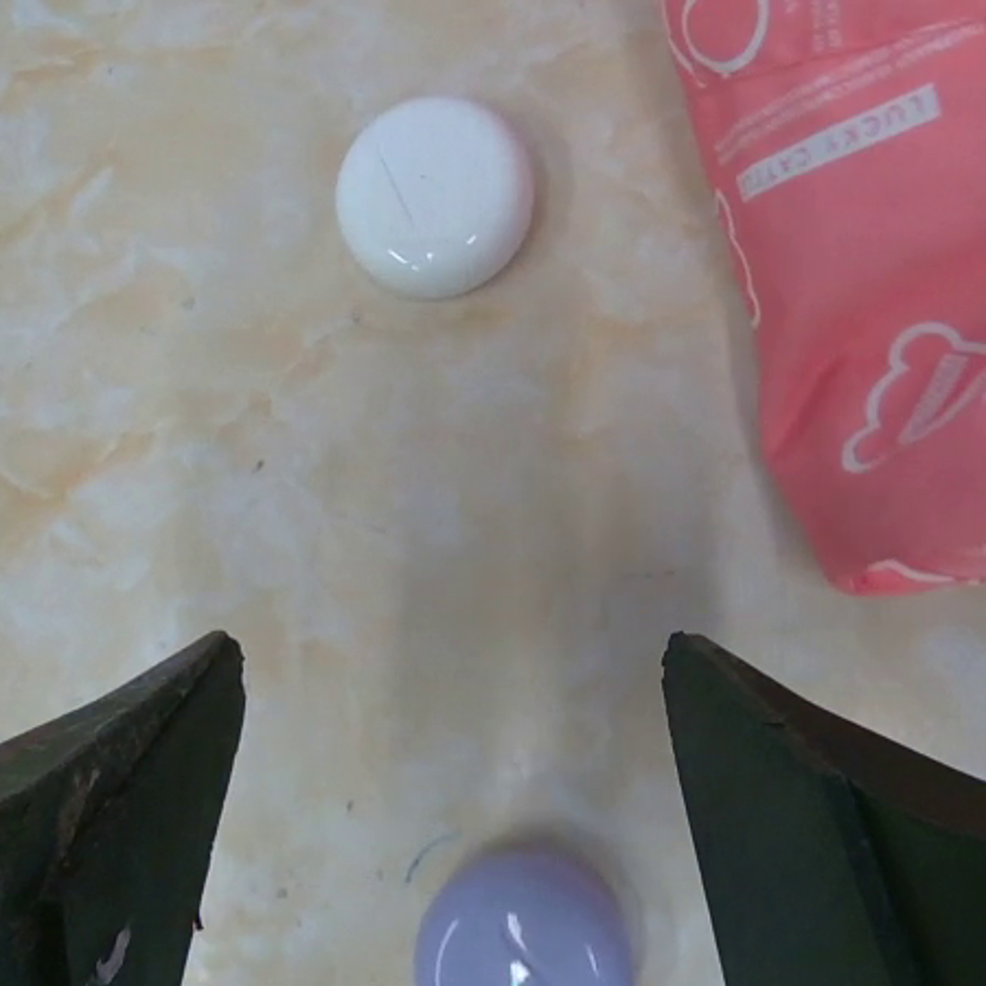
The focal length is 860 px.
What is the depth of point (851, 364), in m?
0.166
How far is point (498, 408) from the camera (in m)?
0.215
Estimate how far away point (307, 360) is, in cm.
22.7
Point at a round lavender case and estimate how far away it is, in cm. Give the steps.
Pixel: (522, 958)
Opposite edges: (417, 949), (629, 949)
Size in the image = 629 - 417 = 212 px
Physical size ≈ 4.7 cm
Depth = focal length * physical size / size in the image = 860 * 4.7 / 212 = 19.1 cm
